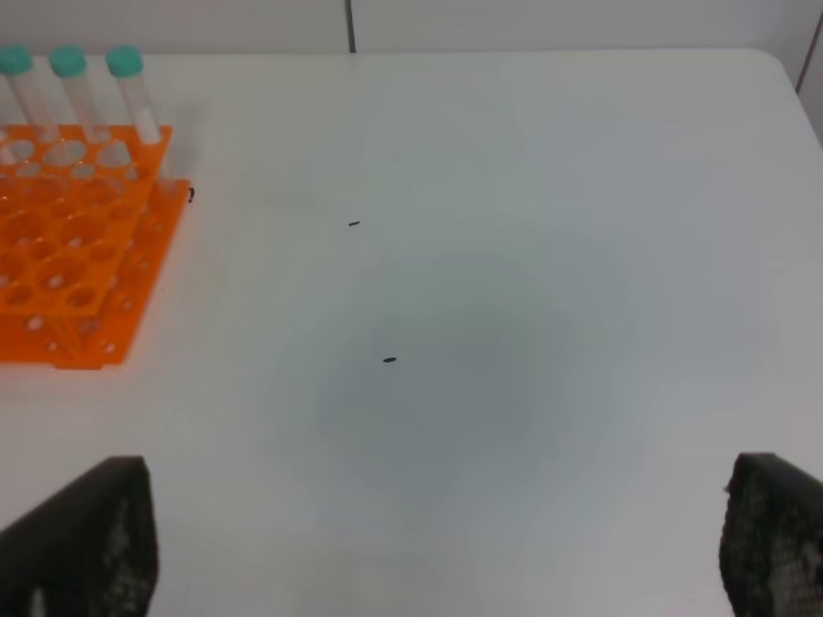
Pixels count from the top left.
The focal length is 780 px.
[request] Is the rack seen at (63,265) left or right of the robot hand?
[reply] left
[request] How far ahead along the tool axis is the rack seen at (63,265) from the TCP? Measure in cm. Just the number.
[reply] 34.6
